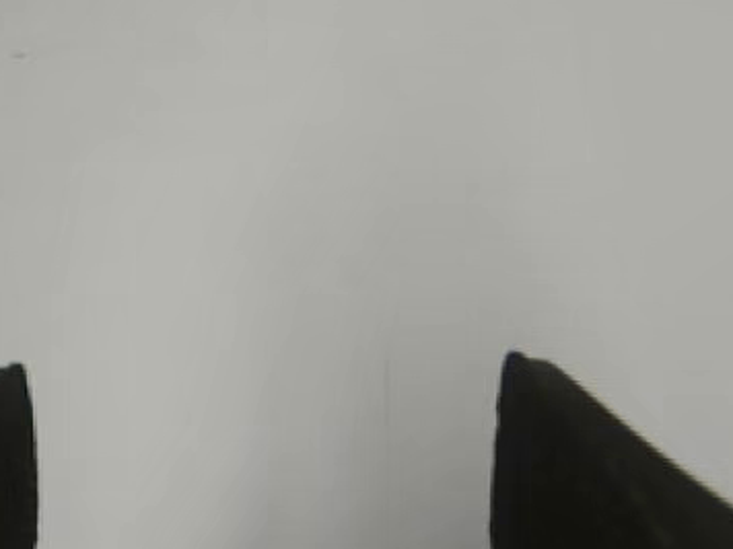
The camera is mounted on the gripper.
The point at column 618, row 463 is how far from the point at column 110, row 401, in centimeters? 28.8 cm
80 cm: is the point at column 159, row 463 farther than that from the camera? no
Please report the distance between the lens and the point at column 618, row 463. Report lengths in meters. 0.097 m
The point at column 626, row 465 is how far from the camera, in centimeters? 9.7 cm
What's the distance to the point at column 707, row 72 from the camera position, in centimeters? 45.6 cm
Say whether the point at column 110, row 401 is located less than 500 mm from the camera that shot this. yes
